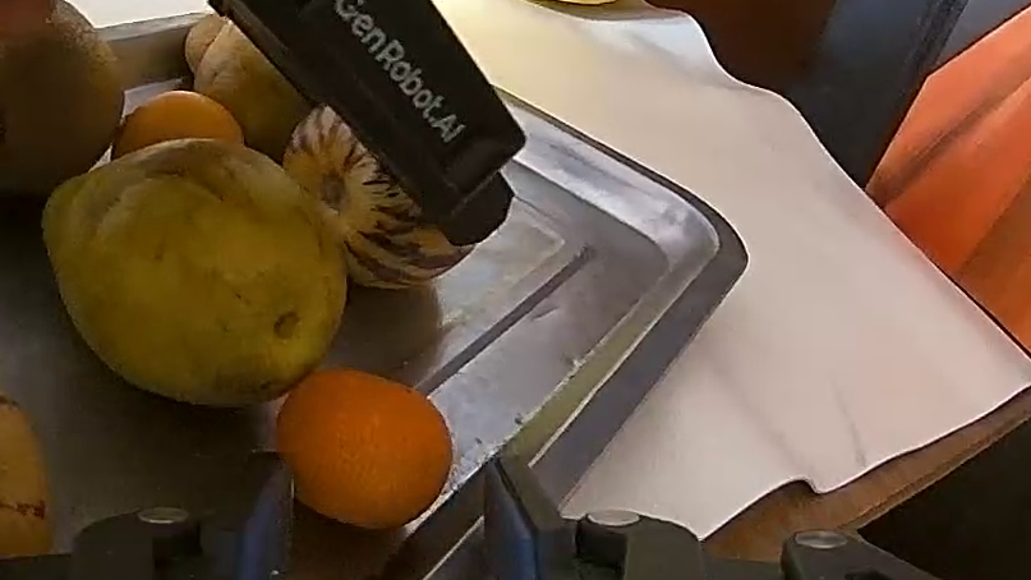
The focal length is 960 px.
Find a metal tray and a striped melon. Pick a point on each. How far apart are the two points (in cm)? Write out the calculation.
Metal tray: pixel (558, 323), depth ≈ 26.4 cm
Striped melon: pixel (389, 248), depth ≈ 22.8 cm
Gap in the image plane ≈ 5.2 cm
Depth gap = 26.4 - 22.8 = 3.6 cm
Distance = √(gap in the image plane² + depth gap²) = √(5.2² + 3.6²) = 6.3 cm
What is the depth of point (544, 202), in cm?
31.8
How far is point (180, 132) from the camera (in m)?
0.23
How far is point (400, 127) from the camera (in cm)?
14.1
